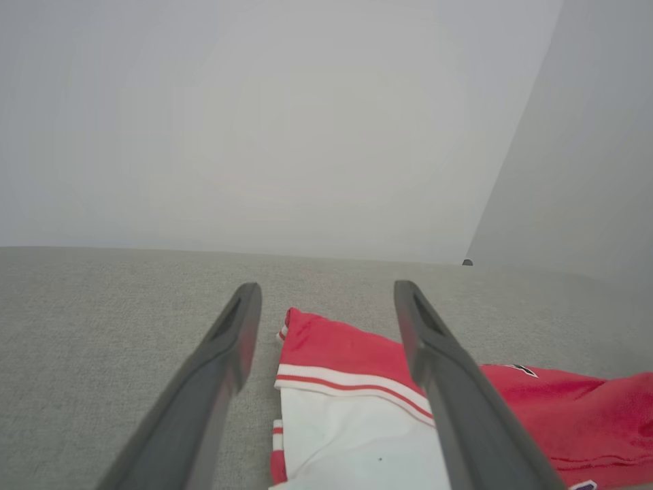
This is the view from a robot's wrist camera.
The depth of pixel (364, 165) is 63.4 cm.
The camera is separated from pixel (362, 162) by 63.1 cm.
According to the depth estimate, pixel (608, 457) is 22.2 cm from the camera.
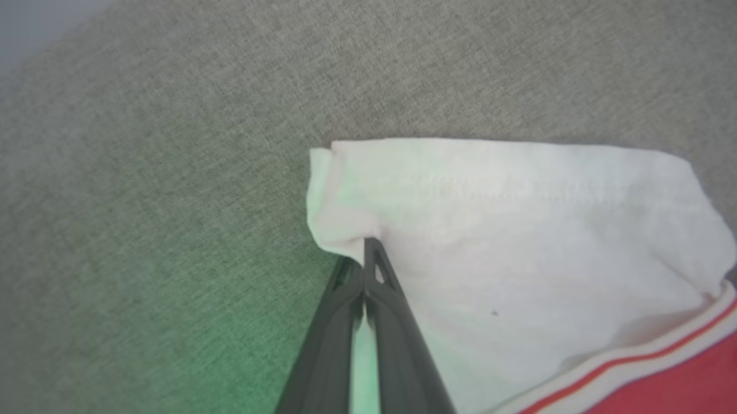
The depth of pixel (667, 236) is 10.5 cm.
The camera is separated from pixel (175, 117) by 9.9 cm.
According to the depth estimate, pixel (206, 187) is 9.8 cm from the camera.
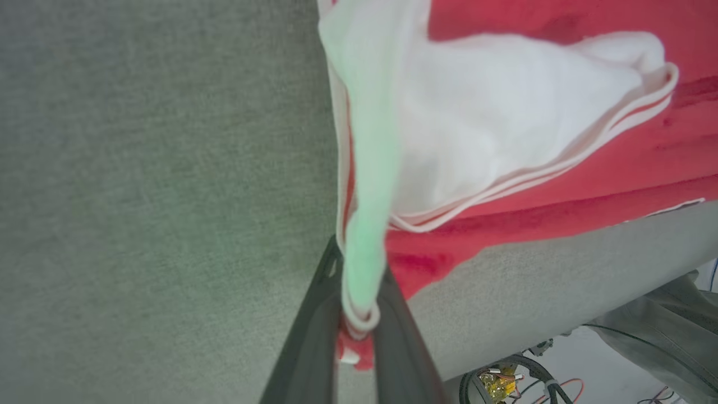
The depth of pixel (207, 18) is 10.0 cm.
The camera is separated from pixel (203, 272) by 12.8 cm.
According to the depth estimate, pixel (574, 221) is 15.8 cm from the camera.
